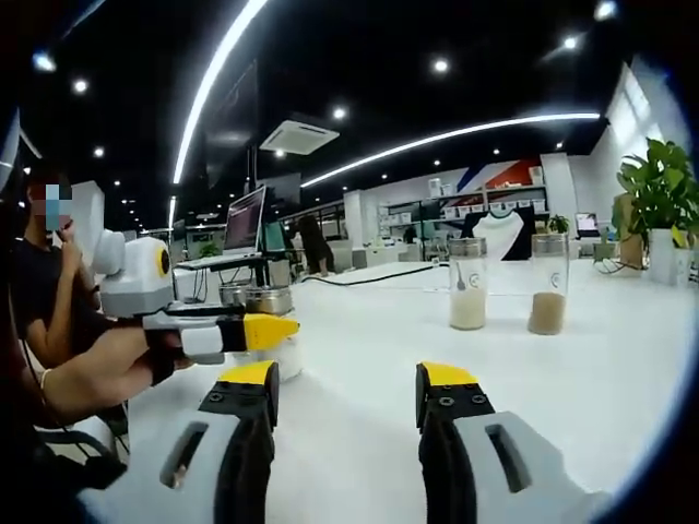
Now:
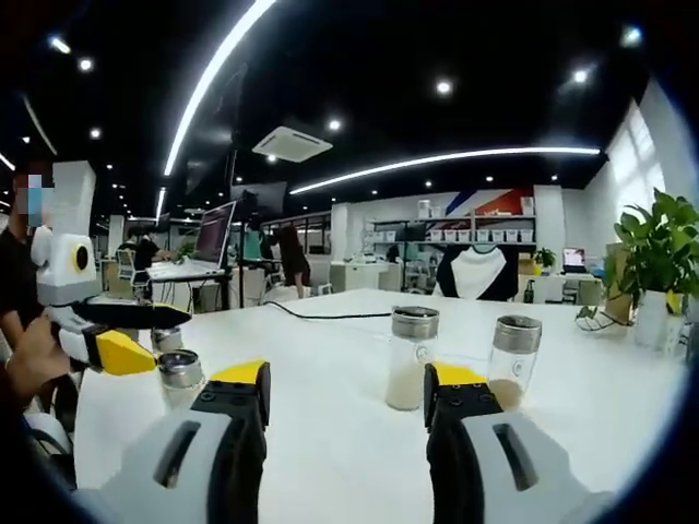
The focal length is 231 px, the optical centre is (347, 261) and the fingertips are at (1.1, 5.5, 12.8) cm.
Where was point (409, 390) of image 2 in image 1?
[471, 309]
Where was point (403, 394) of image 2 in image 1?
[467, 317]
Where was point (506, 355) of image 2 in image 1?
[543, 267]
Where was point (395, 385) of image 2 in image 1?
[459, 307]
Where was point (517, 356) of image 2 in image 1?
[553, 266]
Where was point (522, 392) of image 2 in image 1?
[563, 302]
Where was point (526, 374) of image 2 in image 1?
[564, 286]
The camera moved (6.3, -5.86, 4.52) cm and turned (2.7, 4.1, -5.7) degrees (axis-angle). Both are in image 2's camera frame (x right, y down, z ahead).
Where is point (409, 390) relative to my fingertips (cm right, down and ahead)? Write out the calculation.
Same point in image 1: (471, 309)
Lens distortion: too large to triangulate
Depth ≈ 22.8 cm
Right of the camera ≈ 7.1 cm
Down from the camera ≈ 14.8 cm
Offset = (right, down, depth) − fingertips = (7.1, 14.8, 22.8) − (1.1, 5.5, 12.8) = (6.0, 9.3, 10.0) cm
If I closed now, would that point be between the fingertips? no
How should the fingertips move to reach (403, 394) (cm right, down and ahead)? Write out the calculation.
Same point in image 1: (467, 317)
Lens distortion: too large to triangulate
Depth ≈ 23.0 cm
Right of the camera ≈ 6.6 cm
Down from the camera ≈ 15.5 cm
Offset = (right, down, depth) − fingertips = (6.6, 15.5, 23.0) − (1.1, 5.5, 12.8) = (5.5, 10.0, 10.2) cm
If I closed now, would that point be between the fingertips? no
